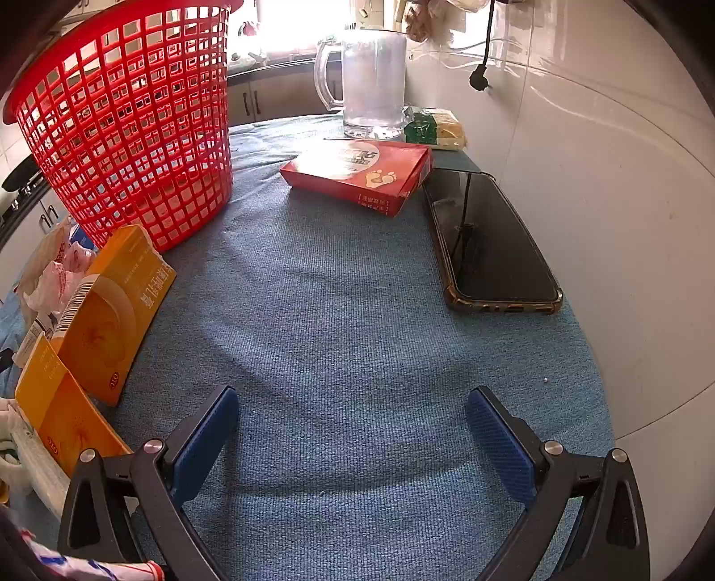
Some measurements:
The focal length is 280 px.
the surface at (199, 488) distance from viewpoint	6.3 cm
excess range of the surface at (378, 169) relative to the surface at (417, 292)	3.5 cm
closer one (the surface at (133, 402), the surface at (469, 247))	the surface at (133, 402)
